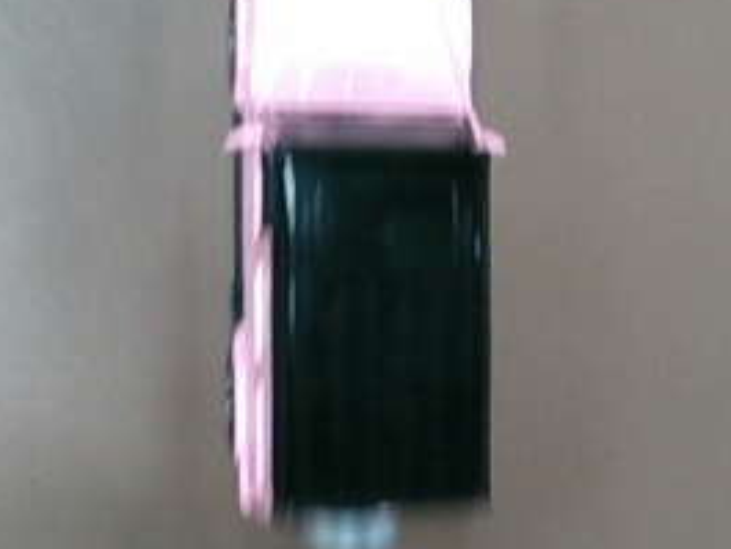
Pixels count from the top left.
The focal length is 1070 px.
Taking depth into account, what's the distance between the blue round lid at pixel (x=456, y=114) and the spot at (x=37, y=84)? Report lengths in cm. Not in view.
